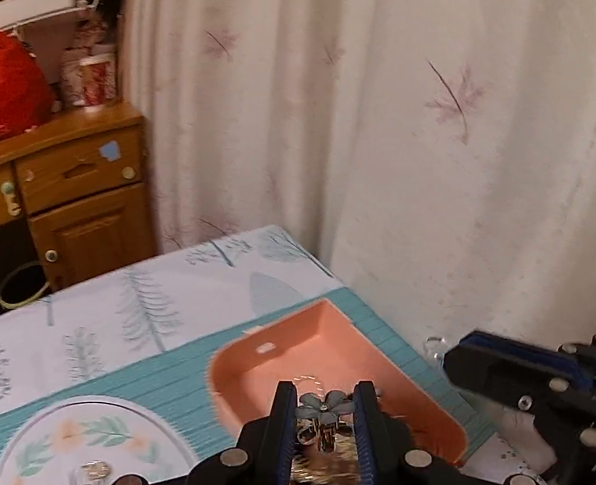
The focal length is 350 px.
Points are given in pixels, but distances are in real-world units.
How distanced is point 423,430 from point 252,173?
0.468 metres

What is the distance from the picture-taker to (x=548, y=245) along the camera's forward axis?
235 millimetres

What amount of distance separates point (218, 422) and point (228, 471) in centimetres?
20.2

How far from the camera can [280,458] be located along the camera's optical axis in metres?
0.073

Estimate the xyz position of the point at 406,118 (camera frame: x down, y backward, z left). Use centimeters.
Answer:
(-10.5, -26.3, -8.6)

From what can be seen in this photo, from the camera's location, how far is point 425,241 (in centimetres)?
28.8

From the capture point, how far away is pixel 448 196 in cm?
25.6

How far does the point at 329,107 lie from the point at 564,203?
0.308m

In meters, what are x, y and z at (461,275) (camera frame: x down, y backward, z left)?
(0.025, -0.273, -0.140)

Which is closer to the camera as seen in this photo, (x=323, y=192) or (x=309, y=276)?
(x=309, y=276)

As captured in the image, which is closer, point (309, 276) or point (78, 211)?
point (309, 276)

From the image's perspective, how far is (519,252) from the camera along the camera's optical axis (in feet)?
0.820

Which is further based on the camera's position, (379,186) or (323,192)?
(323,192)

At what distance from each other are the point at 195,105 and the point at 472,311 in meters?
0.509

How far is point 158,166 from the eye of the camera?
76.2 centimetres

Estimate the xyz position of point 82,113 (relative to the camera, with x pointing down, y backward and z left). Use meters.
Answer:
(-0.408, -0.827, 0.628)

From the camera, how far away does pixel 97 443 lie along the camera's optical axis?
0.206 m

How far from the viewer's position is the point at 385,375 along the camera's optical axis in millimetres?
261

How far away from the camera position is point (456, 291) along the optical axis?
283 millimetres

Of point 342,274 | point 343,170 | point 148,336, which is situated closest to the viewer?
point 148,336

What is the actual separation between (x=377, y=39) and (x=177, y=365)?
1.097ft

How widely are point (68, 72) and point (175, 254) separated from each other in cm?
97.0

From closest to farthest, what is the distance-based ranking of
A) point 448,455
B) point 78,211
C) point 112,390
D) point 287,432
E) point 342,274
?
point 287,432 → point 448,455 → point 112,390 → point 342,274 → point 78,211
